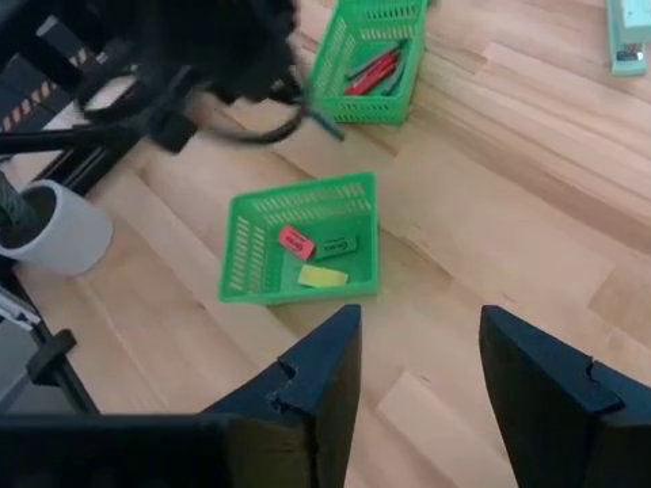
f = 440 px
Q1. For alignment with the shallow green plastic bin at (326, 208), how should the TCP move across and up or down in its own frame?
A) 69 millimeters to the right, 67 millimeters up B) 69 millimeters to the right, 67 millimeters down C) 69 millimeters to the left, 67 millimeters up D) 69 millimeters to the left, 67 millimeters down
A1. D) 69 millimeters to the left, 67 millimeters down

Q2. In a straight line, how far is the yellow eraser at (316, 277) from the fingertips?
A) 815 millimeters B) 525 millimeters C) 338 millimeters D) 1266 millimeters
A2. C) 338 millimeters

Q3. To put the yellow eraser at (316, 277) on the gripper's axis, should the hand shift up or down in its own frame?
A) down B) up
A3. A) down

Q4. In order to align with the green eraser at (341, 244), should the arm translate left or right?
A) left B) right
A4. A) left

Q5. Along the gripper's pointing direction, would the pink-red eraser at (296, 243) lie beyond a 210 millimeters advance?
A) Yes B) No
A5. A) Yes

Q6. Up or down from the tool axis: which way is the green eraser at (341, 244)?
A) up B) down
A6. B) down

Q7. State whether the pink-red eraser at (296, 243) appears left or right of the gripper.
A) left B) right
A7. A) left

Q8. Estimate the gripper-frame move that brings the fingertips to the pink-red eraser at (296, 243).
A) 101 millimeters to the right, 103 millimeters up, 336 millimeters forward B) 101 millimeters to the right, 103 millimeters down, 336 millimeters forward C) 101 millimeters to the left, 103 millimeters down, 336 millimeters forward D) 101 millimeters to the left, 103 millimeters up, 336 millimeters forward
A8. C) 101 millimeters to the left, 103 millimeters down, 336 millimeters forward

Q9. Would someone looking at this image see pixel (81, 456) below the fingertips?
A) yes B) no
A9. A) yes

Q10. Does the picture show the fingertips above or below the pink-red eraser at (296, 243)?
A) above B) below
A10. B) below

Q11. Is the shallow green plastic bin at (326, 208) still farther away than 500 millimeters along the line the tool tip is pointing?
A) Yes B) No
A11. B) No

